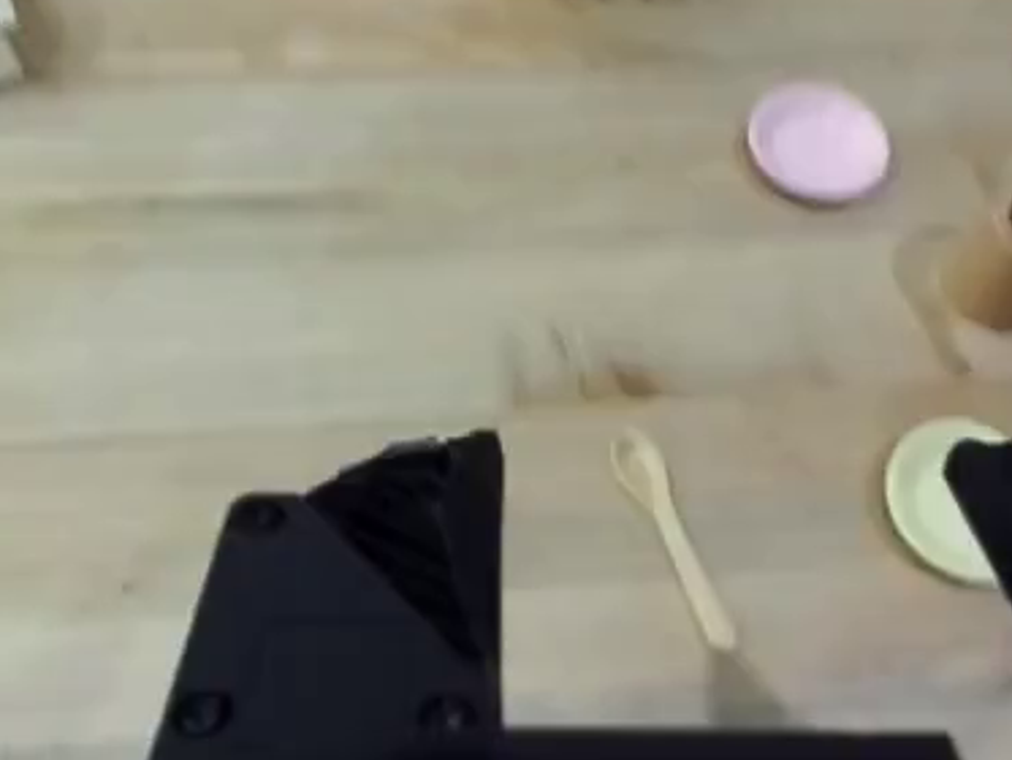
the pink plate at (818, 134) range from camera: 56.3 centimetres
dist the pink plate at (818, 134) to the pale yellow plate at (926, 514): 22.7 centimetres
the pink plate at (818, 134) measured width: 7.9 centimetres
